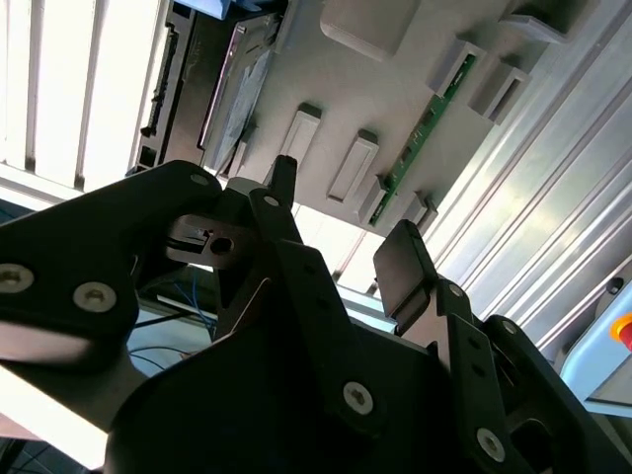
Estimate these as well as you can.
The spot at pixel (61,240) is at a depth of 71 millimetres.
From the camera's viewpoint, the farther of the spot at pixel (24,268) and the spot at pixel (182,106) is the spot at pixel (182,106).
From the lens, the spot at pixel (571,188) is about 315 millimetres away.
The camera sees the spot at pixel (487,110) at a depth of 257 millimetres.
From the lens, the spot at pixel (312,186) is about 311 millimetres away.
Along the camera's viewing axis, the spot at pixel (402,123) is 283 millimetres out.
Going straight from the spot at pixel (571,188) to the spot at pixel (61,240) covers 355 millimetres.
